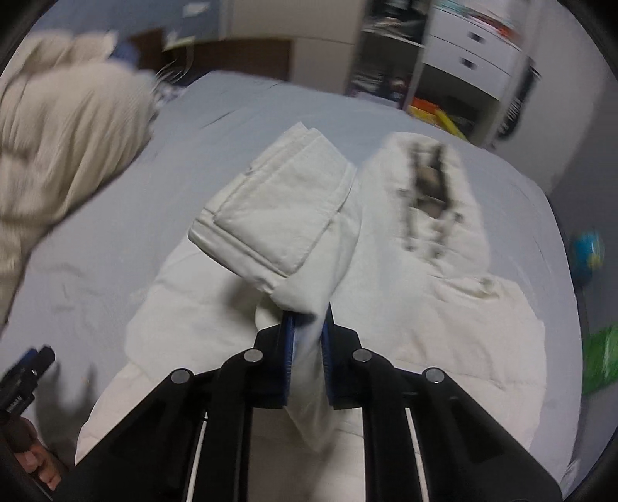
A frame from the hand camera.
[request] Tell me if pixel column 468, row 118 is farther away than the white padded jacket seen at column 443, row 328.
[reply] yes
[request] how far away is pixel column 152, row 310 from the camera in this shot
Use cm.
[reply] About 20.6 centimeters.
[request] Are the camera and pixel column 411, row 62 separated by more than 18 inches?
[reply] yes
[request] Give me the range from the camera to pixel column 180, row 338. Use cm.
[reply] Approximately 19.4 centimeters.
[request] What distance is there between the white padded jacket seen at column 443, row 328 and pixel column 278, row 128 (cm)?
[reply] Looks like 54.4 centimeters.
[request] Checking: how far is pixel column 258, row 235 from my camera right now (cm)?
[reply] Roughly 10.3 centimeters.
